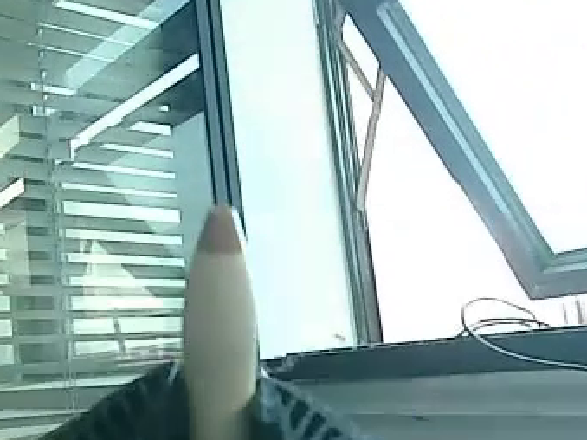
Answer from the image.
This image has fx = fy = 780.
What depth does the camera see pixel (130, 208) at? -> 82.7 centimeters.
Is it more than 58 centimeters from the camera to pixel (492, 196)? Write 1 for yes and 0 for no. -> 1
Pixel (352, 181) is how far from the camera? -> 100.6 centimeters.
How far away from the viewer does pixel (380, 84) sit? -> 106.1 centimeters.
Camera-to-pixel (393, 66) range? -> 105.0 centimeters.
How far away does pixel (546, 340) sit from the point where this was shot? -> 49.0 centimeters.
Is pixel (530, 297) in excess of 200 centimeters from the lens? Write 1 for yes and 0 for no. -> 0
